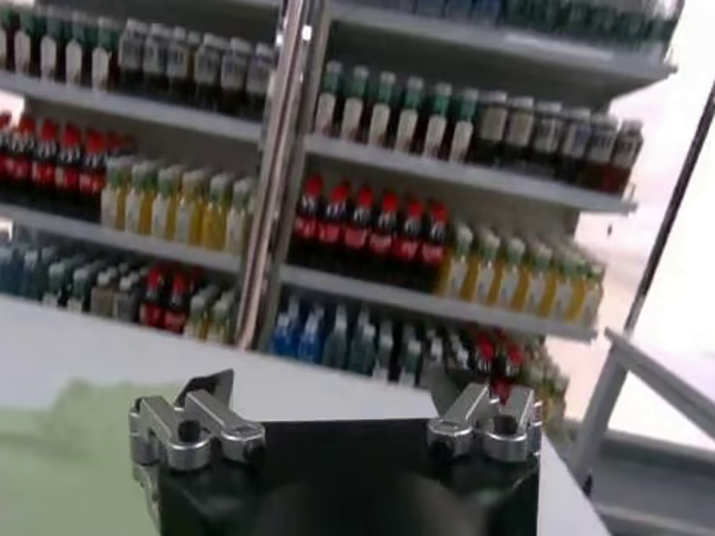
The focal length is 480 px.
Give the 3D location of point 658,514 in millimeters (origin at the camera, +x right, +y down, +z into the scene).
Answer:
(1023, 842, 1709)

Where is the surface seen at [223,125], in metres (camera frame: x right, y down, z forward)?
(-0.350, -0.368, 1.232)

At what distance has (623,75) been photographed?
1265mm

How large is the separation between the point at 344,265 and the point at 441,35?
0.644m

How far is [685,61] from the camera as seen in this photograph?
1624 mm

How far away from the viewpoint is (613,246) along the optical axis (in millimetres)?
1726

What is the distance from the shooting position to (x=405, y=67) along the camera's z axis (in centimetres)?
151.5

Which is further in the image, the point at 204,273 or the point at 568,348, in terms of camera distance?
the point at 568,348

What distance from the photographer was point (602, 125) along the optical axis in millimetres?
1276

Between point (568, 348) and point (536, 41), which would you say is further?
point (568, 348)

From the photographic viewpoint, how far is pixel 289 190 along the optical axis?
1284 millimetres

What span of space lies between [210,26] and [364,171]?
2.139 ft

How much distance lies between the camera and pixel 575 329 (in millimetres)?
1354

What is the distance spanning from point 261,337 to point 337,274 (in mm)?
281

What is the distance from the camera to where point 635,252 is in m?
1.751

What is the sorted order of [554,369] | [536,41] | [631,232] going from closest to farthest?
[536,41] → [554,369] → [631,232]

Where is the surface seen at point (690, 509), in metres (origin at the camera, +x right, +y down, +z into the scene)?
(1.174, 0.853, 1.783)

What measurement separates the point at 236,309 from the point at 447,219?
66.3 cm

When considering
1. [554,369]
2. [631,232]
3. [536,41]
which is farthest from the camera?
[631,232]

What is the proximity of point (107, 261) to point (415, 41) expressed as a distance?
1138 mm

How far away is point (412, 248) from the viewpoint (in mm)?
1322

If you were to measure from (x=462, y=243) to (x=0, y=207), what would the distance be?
1.280 m

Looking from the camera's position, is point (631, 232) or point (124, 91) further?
point (631, 232)
